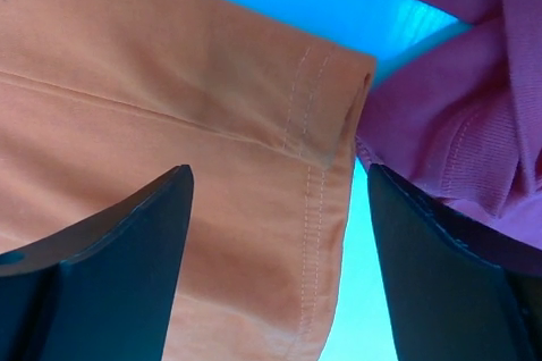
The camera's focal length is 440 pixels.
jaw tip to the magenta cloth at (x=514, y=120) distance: 7.5 cm
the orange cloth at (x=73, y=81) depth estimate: 15.4 cm
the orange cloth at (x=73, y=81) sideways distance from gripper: Left: 7.2 cm
